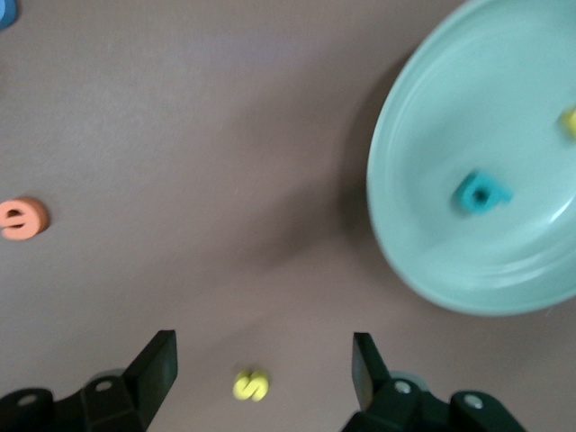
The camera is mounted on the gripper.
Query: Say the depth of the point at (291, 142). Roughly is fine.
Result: 216 millimetres
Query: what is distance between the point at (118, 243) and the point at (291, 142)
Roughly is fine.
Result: 133 millimetres
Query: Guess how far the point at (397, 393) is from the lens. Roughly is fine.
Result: 104 millimetres
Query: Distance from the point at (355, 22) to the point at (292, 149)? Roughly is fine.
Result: 80 millimetres
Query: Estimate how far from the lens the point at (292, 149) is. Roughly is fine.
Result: 218 millimetres
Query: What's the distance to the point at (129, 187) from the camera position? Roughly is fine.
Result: 220 millimetres
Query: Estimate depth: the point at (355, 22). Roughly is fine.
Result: 197 millimetres
